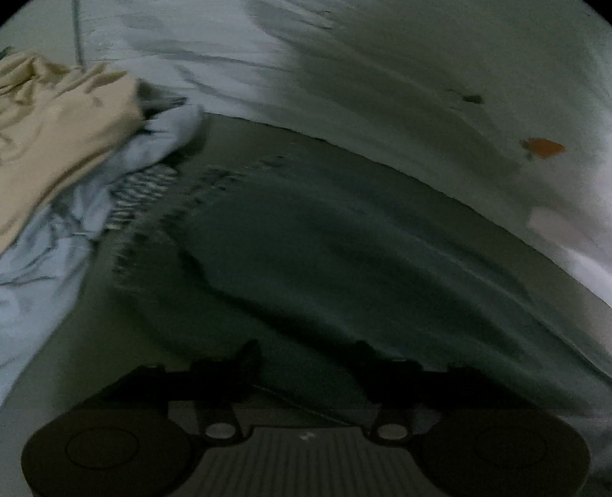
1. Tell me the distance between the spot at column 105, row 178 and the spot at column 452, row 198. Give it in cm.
43.0
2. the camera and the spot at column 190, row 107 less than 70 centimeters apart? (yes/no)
yes
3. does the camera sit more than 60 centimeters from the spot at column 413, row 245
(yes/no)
no
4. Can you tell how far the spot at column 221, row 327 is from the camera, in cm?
18.1
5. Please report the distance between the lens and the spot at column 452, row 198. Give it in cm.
38.4
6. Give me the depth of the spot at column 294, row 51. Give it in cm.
34.2
